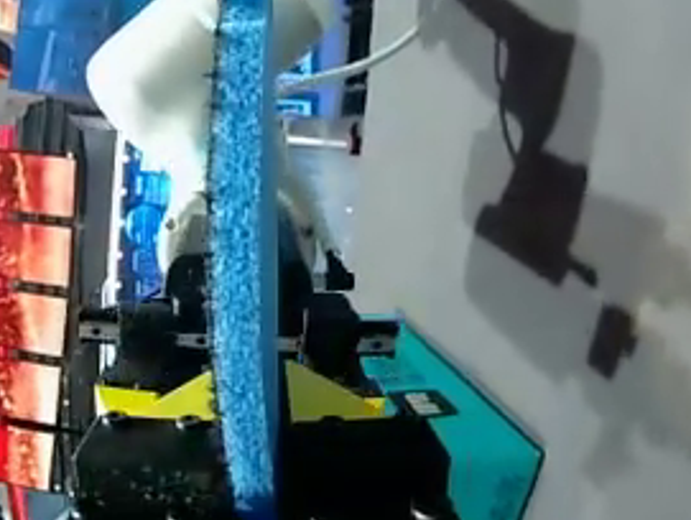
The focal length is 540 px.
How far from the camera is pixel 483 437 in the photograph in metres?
0.437

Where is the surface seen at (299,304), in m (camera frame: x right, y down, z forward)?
(-0.019, 0.019, 0.230)

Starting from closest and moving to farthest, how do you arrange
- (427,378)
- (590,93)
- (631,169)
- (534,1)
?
(631,169) → (590,93) → (534,1) → (427,378)

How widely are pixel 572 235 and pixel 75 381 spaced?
6.957 m

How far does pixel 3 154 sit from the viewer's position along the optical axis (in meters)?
5.615

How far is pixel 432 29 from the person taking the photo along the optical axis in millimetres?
660

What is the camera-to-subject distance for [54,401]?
19.980ft

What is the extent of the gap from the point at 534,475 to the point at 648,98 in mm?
306

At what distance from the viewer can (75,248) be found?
603.8 centimetres

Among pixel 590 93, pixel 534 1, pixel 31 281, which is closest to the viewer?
pixel 590 93

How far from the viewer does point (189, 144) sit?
32.9 centimetres

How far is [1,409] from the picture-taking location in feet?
19.265

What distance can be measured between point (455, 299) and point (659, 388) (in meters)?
0.302

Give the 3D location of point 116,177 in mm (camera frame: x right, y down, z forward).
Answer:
(-2786, -957, 6101)

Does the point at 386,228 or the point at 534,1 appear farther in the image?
the point at 386,228

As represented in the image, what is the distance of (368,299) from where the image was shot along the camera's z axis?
0.869m

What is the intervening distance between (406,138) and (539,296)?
0.372m

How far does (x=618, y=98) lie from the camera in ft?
1.135

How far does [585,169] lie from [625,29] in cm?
11.2

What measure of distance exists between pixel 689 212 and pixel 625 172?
2.69 inches

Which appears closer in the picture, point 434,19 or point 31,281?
point 434,19

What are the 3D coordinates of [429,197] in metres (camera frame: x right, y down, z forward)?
(0.106, -0.076, 0.669)

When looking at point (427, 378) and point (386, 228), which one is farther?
point (386, 228)
